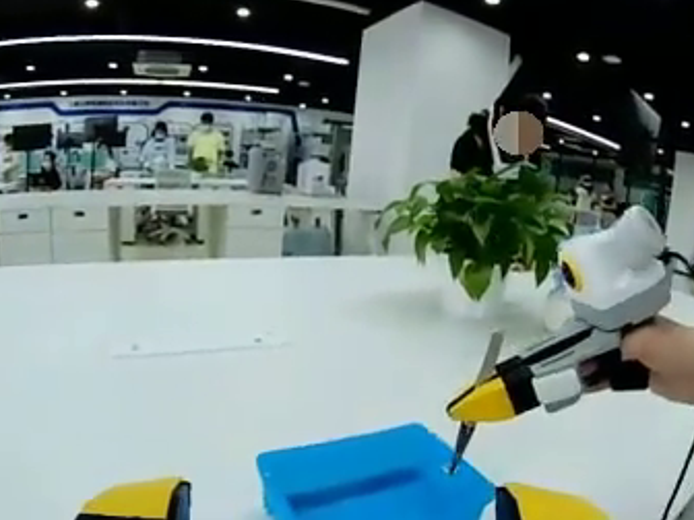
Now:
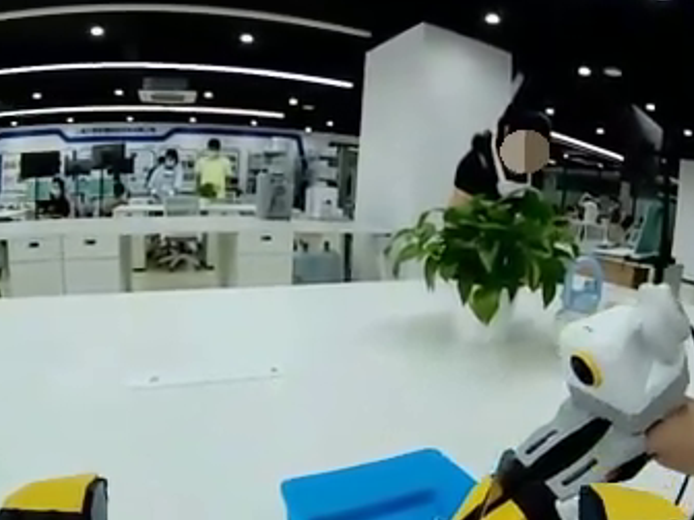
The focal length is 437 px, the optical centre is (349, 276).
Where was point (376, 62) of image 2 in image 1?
[373, 40]
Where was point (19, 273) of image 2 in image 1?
[8, 244]
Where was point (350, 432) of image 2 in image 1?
[334, 405]
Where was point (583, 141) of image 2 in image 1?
[579, 127]
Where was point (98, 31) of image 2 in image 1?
[92, 4]
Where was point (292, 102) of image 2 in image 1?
[287, 77]
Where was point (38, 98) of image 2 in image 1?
[31, 70]
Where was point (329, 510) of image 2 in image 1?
[309, 487]
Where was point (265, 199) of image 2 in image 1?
[257, 173]
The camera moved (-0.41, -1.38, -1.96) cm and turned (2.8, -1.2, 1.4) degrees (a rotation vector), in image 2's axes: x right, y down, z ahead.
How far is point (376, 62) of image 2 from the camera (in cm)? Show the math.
Match in image 1: (373, 40)
Lens distortion: too large to triangulate
Depth by eye ≈ 357.9 cm
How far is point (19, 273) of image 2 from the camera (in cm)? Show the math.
Match in image 1: (8, 244)
Lens distortion: too large to triangulate
Depth by eye ≈ 211.2 cm
